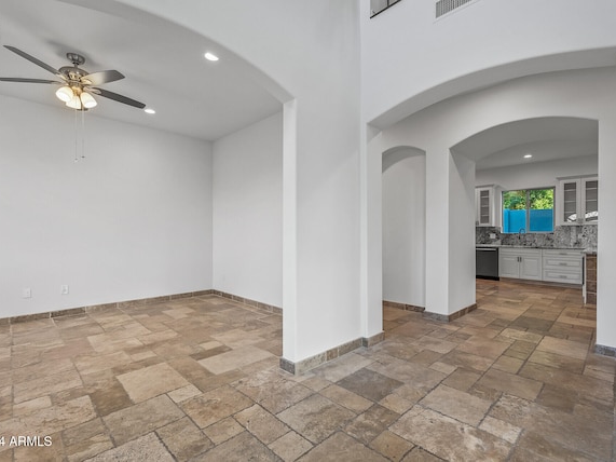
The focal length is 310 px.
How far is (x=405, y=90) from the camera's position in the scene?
303 centimetres

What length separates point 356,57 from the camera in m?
3.40

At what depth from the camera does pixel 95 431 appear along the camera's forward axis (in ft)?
6.63

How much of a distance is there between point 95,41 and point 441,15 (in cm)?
328

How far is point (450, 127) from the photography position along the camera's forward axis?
421cm

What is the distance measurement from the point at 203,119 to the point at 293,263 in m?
3.53

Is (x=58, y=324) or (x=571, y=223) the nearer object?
(x=58, y=324)

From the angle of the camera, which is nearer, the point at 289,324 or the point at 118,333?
the point at 289,324

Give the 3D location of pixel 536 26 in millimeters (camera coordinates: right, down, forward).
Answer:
(1732, -1545, 2262)

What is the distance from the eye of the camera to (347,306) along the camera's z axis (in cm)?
322

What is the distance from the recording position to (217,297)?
602 centimetres

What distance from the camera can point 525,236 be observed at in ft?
25.8

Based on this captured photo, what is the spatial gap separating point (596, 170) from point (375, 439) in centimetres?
797

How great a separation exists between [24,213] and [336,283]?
14.8ft

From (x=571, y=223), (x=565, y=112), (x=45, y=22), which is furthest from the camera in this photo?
(x=571, y=223)

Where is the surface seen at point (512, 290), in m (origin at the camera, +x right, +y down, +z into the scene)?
(4.36, 1.27, 6.36)

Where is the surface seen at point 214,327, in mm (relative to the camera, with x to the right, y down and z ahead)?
(-1235, 1280, 4141)

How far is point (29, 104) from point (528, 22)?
238 inches

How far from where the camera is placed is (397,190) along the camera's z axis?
510cm

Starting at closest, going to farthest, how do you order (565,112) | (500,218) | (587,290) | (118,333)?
1. (565,112)
2. (118,333)
3. (587,290)
4. (500,218)

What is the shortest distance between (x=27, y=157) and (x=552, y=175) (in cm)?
1016

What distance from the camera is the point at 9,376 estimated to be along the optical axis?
9.24 feet

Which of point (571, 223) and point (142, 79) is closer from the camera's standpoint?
point (142, 79)
